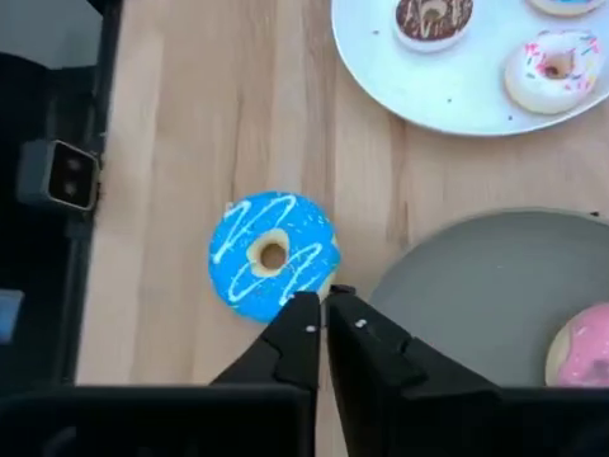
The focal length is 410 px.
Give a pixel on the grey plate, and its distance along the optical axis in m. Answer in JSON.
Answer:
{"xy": [508, 292], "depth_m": 0.236}

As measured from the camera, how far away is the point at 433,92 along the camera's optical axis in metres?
0.262

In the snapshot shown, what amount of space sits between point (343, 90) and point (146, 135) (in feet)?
0.525

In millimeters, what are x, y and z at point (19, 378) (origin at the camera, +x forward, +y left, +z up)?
(451, 332, -175)

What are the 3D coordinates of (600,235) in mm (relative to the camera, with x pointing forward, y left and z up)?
(229, -161, -4)

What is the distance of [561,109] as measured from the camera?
236 mm

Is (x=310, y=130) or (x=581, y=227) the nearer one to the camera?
(x=581, y=227)

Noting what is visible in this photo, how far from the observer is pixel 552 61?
23.4 cm

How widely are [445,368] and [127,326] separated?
0.272 m

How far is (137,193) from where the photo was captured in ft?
1.018

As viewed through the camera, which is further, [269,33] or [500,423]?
[269,33]

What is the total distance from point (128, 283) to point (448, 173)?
232 millimetres

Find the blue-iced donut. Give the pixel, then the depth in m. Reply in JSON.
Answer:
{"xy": [273, 255], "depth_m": 0.251}

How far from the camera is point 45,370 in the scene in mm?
447

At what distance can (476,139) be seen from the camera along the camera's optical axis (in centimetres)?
25.8

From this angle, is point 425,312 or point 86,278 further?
point 86,278

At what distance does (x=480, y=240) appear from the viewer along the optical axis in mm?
245

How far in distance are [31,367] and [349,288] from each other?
1.357 ft

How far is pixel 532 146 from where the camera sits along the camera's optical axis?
0.822 feet
